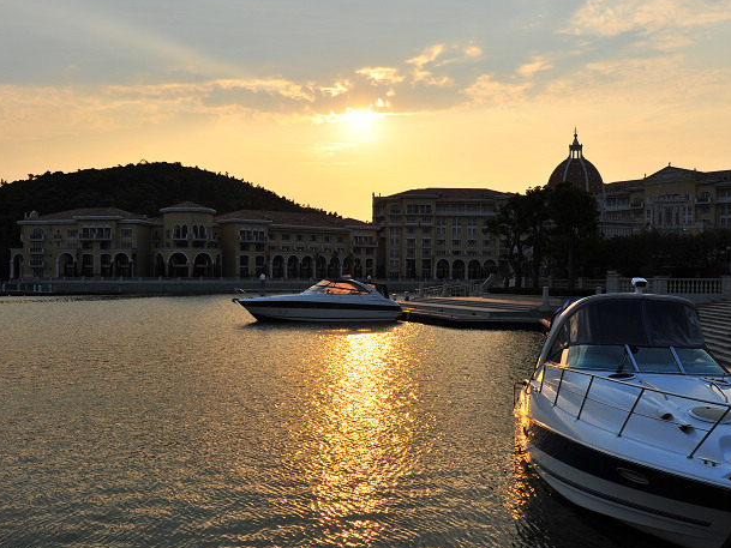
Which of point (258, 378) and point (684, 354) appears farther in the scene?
point (258, 378)

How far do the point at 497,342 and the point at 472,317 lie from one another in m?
8.59

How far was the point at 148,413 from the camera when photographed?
15.0 m

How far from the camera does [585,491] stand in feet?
25.9

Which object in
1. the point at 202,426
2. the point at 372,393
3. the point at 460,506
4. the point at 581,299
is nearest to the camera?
the point at 460,506

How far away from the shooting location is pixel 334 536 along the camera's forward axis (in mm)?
8156

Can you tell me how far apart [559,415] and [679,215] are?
76769 millimetres

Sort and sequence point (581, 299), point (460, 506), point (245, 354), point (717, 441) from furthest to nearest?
point (245, 354), point (581, 299), point (460, 506), point (717, 441)

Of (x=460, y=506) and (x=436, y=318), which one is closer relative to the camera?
(x=460, y=506)

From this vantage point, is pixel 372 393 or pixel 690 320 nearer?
pixel 690 320

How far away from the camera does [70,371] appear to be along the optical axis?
2119 cm

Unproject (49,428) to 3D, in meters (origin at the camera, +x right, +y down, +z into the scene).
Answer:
(-6.70, 3.30, 13.37)

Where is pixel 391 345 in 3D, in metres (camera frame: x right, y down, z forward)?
(1.24, 3.38, 29.15)

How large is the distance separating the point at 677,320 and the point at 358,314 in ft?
102

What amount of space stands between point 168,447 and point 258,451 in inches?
70.1

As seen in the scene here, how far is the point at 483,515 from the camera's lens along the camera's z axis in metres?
8.79

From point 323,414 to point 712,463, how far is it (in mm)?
9790

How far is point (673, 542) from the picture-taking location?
7.07 meters

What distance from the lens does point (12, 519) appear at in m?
8.68

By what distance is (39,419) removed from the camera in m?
14.3

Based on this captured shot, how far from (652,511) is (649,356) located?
3048 mm

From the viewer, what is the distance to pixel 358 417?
14.6m

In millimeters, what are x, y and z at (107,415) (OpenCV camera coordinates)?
(-6033, 3322, 14707)
